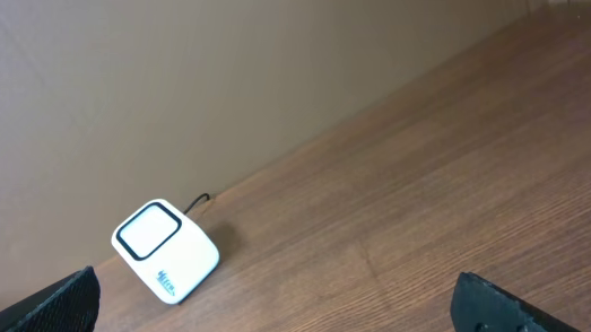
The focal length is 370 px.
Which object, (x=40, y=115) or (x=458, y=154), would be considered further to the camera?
(x=40, y=115)

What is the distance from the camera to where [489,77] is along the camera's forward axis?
51.7 centimetres

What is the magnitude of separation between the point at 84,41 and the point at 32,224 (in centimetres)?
33.2

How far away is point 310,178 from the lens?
20.85 inches

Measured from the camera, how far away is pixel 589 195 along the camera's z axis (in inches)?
11.65

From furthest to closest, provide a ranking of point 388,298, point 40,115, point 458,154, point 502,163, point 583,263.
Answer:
1. point 40,115
2. point 458,154
3. point 502,163
4. point 388,298
5. point 583,263

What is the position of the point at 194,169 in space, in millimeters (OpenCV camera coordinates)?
(-174, 7, 623)

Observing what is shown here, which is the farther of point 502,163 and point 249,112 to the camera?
point 249,112

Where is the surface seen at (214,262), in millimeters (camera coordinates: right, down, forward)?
(-103, 121, 458)

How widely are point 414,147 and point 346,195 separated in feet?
0.349

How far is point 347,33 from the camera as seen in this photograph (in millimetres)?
581

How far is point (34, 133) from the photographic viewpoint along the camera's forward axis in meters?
0.545

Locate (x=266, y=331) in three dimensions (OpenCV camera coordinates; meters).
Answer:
(-0.027, 0.152, 0.339)

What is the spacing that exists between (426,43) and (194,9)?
1.236ft

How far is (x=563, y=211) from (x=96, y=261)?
693 millimetres

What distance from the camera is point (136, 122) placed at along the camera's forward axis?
1.871 feet

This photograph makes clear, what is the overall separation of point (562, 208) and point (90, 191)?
0.634 meters

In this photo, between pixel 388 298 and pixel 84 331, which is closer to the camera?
pixel 84 331

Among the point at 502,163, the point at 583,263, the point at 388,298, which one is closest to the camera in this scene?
the point at 583,263

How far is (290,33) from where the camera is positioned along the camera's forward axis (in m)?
0.563

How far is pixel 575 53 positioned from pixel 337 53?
0.309 metres

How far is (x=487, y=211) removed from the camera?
1.084 ft

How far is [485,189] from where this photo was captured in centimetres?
35.2
